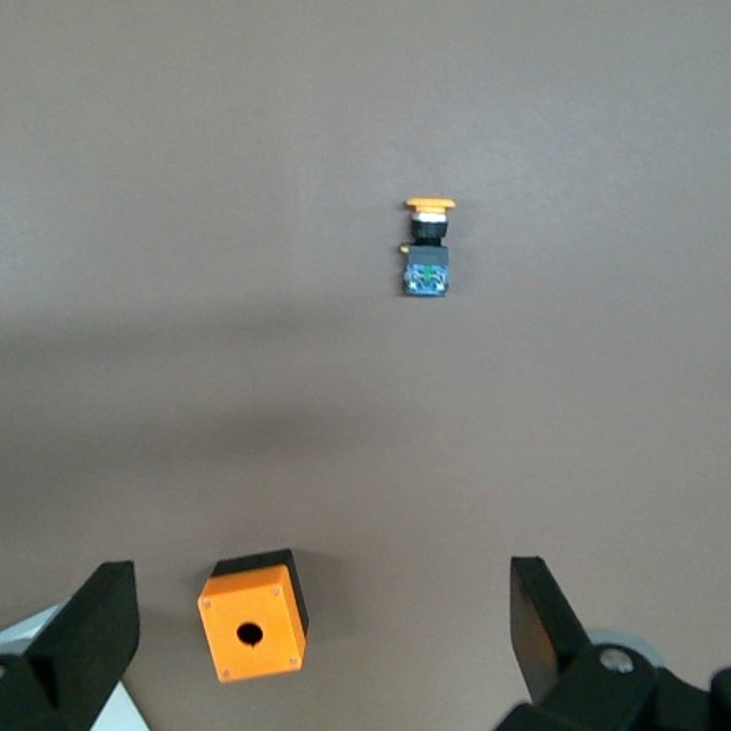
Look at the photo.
### What does the cabinet located at (253, 615) measure across? Answer in a sentence.
I'd put it at 8.6 cm.

### The cabinet located at (253, 615) is how far from the camera? Answer in a sentence.
The depth is 52.0 cm.

